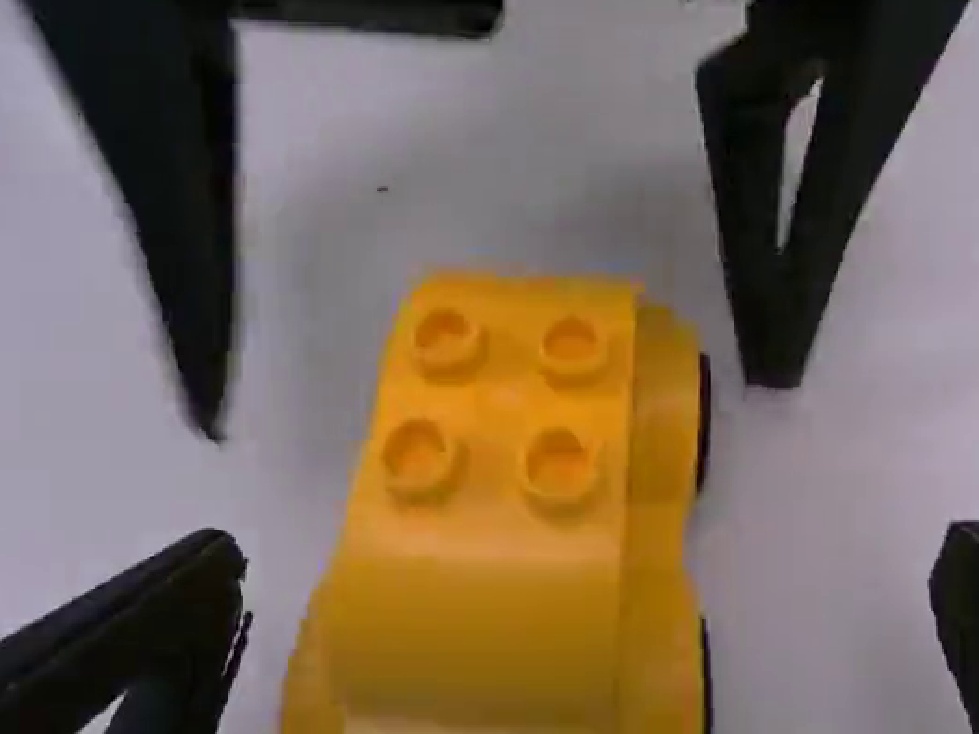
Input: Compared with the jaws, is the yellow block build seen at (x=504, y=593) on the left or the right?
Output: left
